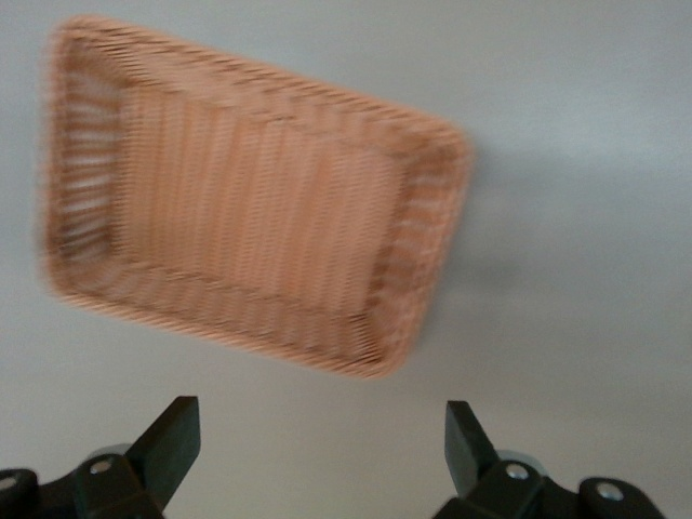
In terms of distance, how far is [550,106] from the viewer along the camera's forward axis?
0.393 m

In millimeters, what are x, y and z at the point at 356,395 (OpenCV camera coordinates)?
(8, 151, 482)

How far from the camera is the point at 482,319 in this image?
45.6cm

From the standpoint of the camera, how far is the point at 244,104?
14.68 inches

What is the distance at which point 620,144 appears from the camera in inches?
15.88

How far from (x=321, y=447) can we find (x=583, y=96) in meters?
0.469

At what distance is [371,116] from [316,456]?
39.6 cm

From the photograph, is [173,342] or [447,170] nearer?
[447,170]

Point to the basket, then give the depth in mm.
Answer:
[97,270], 406 mm

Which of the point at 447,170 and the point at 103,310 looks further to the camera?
the point at 103,310

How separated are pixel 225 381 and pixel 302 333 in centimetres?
12.8

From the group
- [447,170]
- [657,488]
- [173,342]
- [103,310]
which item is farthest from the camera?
[657,488]

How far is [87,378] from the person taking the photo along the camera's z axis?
474mm

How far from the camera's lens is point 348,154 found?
399 mm

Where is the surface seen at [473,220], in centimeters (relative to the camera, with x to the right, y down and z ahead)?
(12.5, -4.5, 42.3)

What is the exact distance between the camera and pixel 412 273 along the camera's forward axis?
0.388 metres

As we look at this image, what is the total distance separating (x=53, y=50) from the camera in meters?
0.316

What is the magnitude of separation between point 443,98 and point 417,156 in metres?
0.060
